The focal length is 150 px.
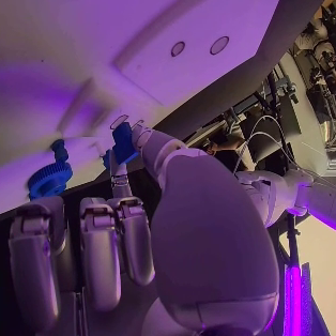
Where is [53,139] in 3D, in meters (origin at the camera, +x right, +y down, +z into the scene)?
(-0.105, -0.023, 0.105)

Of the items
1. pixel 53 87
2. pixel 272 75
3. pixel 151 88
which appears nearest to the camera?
pixel 53 87

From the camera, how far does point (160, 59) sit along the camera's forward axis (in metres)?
0.10

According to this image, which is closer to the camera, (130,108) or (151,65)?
(151,65)

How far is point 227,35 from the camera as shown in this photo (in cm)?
10.9

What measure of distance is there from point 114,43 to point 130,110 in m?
0.07

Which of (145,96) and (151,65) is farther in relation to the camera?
(145,96)

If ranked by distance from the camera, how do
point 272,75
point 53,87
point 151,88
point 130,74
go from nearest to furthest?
point 53,87 → point 130,74 → point 151,88 → point 272,75

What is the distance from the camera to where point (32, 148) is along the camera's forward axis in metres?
0.09

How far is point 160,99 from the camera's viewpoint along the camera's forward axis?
161 millimetres

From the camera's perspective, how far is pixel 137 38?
7.9 centimetres

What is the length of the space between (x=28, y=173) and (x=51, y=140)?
5.2 cm

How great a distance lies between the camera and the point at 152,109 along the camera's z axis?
0.583ft

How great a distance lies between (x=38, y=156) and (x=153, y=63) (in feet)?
0.42

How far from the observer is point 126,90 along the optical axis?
11.5 cm

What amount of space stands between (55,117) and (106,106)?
4.3 cm

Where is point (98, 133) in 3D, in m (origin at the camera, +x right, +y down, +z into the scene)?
(-0.073, -0.031, 0.139)

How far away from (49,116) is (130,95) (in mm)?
71

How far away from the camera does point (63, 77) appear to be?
68 millimetres

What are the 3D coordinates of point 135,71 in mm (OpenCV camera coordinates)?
(-23, -57, 96)

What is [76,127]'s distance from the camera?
0.351 ft

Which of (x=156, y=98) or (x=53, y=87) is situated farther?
(x=156, y=98)
